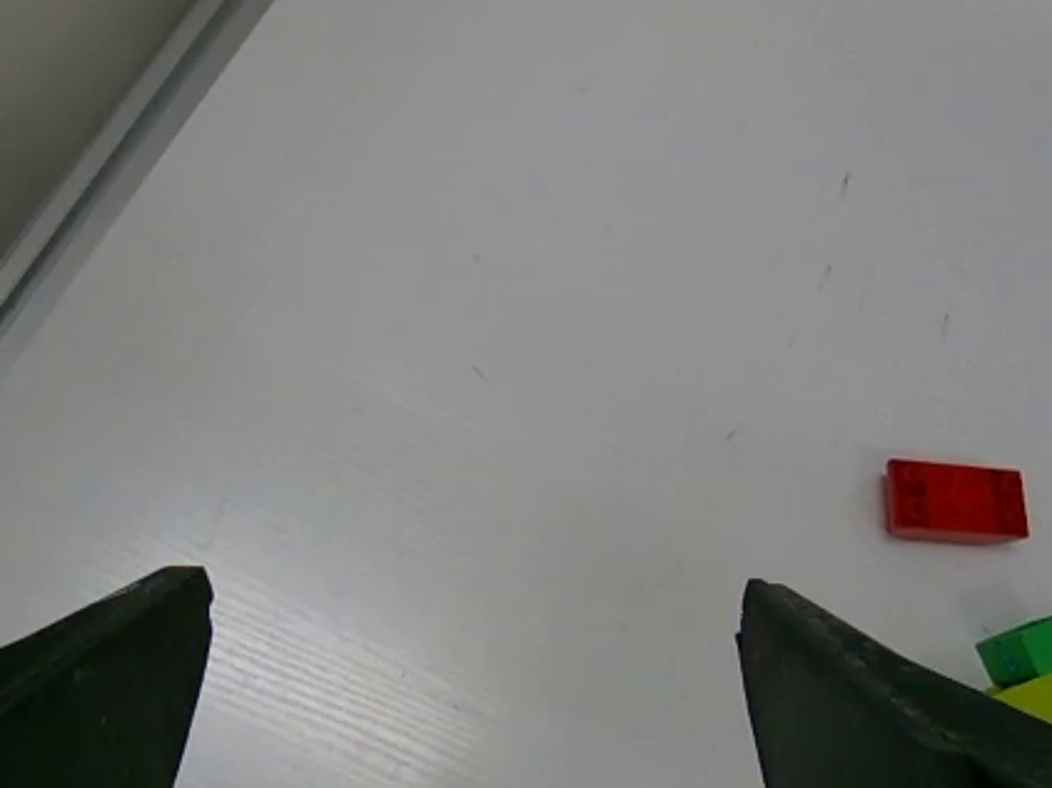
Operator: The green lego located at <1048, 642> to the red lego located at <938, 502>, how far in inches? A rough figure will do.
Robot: Estimated: 3 inches.
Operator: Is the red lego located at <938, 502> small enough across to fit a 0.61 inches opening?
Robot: No.
